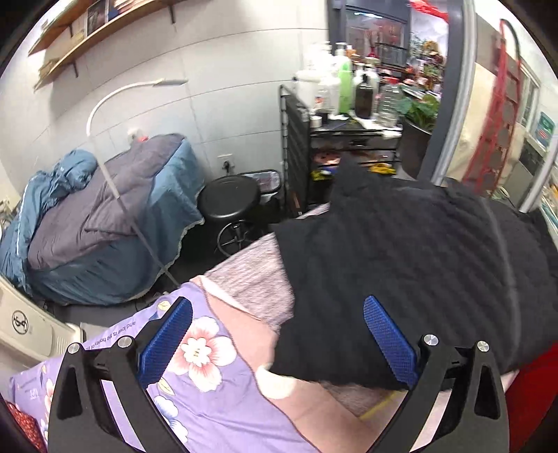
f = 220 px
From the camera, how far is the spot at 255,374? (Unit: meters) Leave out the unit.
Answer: 0.318
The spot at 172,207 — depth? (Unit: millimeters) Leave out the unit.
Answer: 723
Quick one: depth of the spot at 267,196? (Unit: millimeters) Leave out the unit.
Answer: 1185
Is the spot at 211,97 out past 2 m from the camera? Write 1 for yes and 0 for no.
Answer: 0
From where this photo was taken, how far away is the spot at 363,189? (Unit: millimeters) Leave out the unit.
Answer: 238
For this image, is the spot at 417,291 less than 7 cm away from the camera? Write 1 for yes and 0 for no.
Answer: 0
